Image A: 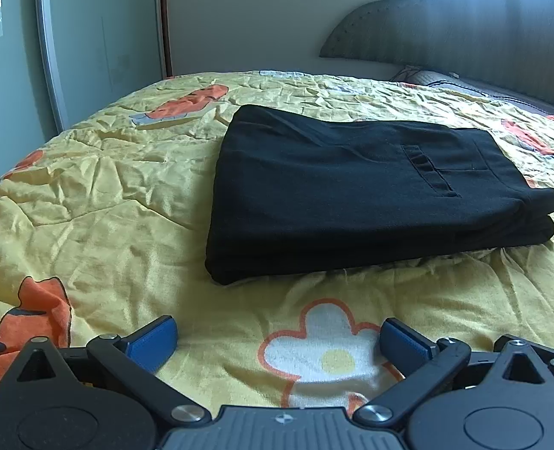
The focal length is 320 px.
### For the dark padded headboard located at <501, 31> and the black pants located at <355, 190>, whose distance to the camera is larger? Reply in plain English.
It would be the dark padded headboard.

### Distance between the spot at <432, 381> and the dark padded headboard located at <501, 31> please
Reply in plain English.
I get 167.6 centimeters.

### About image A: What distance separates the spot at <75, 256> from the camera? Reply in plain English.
18.1 centimeters from the camera.

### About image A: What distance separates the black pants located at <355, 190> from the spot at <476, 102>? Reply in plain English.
63.0 centimeters or so.

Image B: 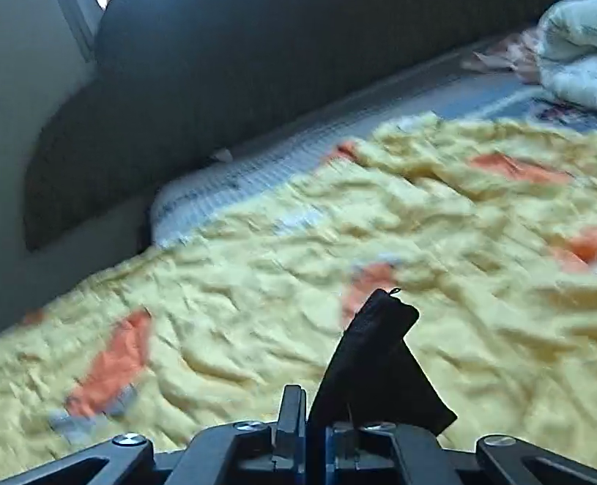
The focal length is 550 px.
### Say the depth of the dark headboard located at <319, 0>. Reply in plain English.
Estimated at 138.9 centimeters.

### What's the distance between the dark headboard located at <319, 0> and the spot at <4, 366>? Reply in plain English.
Around 119.2 centimeters, point to point.

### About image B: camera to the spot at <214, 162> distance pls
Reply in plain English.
138.7 centimeters, roughly.

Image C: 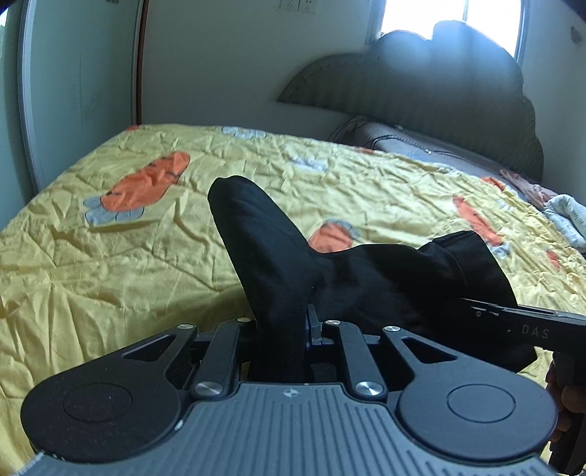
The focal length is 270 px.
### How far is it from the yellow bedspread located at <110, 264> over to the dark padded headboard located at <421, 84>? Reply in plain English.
Estimated: 149.0 centimeters.

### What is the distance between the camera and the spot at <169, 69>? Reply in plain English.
That's 104.8 centimeters.

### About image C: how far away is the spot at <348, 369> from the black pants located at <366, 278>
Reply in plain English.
The distance is about 14.5 centimeters.

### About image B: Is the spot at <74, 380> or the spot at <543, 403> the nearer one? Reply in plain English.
Pretty sure it's the spot at <543, 403>.

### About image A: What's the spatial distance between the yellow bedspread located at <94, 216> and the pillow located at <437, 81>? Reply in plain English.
Somewhere around 118.8 centimeters.

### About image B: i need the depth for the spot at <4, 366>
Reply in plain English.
I'd estimate 65.2 centimeters.

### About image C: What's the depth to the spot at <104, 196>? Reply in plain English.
29.3 centimeters or so.

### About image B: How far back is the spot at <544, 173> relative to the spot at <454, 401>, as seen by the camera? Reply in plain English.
The spot at <544, 173> is 21.5 centimeters farther back.

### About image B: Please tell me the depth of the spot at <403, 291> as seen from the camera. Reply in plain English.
Its depth is about 42.6 centimeters.

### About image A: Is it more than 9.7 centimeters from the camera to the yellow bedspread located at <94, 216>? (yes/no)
yes

